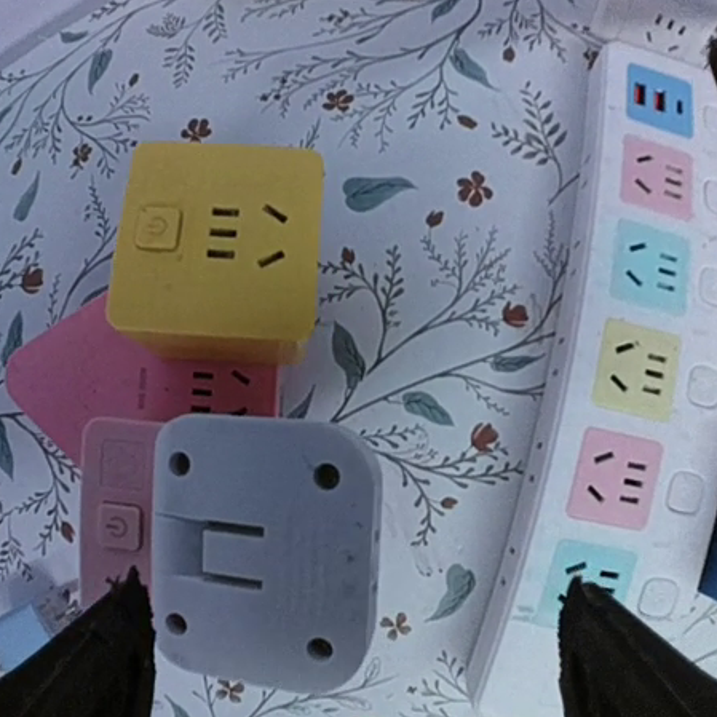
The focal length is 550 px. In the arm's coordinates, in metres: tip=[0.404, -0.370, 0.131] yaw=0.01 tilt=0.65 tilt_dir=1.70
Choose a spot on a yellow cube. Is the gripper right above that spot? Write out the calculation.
Yellow cube: at (219, 232)
Spot straight below the gripper: (363, 596)
Gap right in the picture ≈ -0.042 m
Gap up in the picture ≈ 0.091 m
Picture right, in the arm's axes = (cos(yaw), sin(yaw)) = (cos(0.01), sin(0.01)) = (1.000, 0.010)
Picture up, in the arm's axes = (-sin(yaw), cos(yaw)) = (-0.010, 1.000)
Move = gap right × picture right + gap up × picture up = -0.042 × (1.000, 0.010) + 0.091 × (-0.010, 1.000) = (-0.043, 0.091) m
New position = tip + move = (0.404, -0.370) + (-0.043, 0.091) = (0.361, -0.279) m
Distance to move = √((-0.043)² + 0.091²) = 0.101 m
Lined up (within 0.02 m)? 0.101 ≥ 0.02, so no
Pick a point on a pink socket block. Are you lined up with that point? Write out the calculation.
Pink socket block: at (620, 467)
Spot straight below the gripper: (363, 596)
Gap right in the picture ≈ 0.088 m
Gap up in the picture ≈ 0.021 m
Picture right, in the arm's axes = (cos(yaw), sin(yaw)) = (cos(0.01), sin(0.01)) = (1.000, 0.010)
Picture up, in the arm's axes = (-sin(yaw), cos(yaw)) = (-0.010, 1.000)
Move = gap right × picture right + gap up × picture up = 0.088 × (1.000, 0.010) + 0.021 × (-0.010, 1.000) = (0.088, 0.022) m
New position = tip + move = (0.404, -0.370) + (0.088, 0.022) = (0.492, -0.348) m
Distance to move = √(0.088² + 0.022²) = 0.091 m
Lined up (within 0.02 m)? 0.091 ≥ 0.02, so no
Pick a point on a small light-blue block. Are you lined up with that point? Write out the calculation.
Small light-blue block: at (16, 634)
Spot straight below the gripper: (363, 596)
Gap right in the picture ≈ -0.170 m
Gap up in the picture ≈ -0.063 m
Picture right, in the arm's axes = (cos(yaw), sin(yaw)) = (cos(0.01), sin(0.01)) = (1.000, 0.010)
Picture up, in the arm's axes = (-sin(yaw), cos(yaw)) = (-0.010, 1.000)
Move = gap right × picture right + gap up × picture up = -0.170 × (1.000, 0.010) + (-0.063) × (-0.010, 1.000) = (-0.169, -0.065) m
New position = tip + move = (0.404, -0.370) + (-0.169, -0.065) = (0.235, -0.435) m
Distance to move = √((-0.169)² + (-0.065)²) = 0.181 m
Lined up (within 0.02 m)? 0.181 ≥ 0.02, so no
